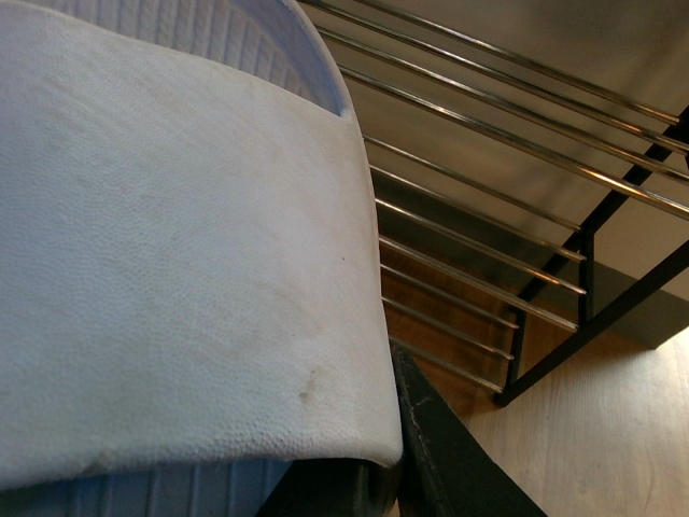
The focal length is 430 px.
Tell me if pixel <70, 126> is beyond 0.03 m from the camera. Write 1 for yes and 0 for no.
1
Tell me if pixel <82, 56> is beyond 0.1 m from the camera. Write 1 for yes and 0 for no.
0
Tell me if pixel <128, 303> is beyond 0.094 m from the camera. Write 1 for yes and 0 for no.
0
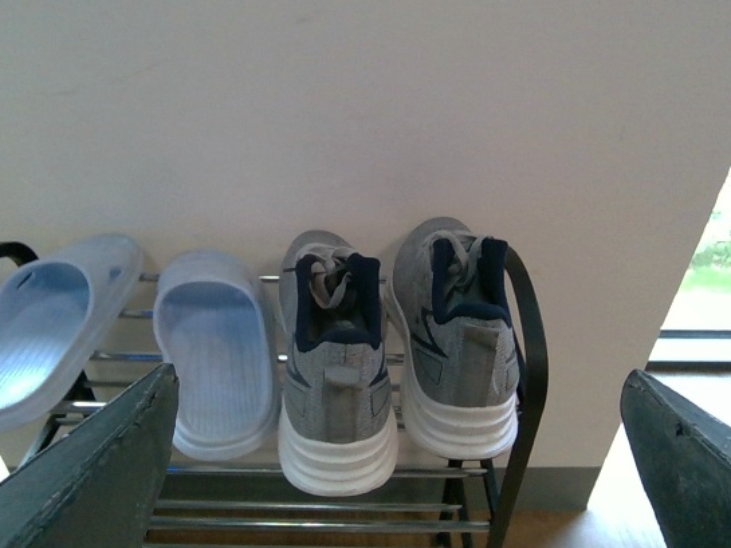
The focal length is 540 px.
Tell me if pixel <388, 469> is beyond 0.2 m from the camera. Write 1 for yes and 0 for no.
1
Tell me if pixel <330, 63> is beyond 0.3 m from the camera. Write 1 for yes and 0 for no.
1
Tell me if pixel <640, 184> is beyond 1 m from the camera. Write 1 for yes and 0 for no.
0
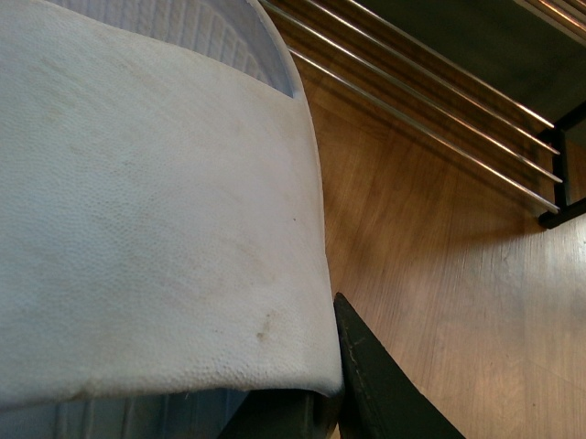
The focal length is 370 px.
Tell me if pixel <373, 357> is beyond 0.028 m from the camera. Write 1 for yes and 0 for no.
1
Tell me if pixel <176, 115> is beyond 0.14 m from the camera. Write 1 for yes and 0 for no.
0
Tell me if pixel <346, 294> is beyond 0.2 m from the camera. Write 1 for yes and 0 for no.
1
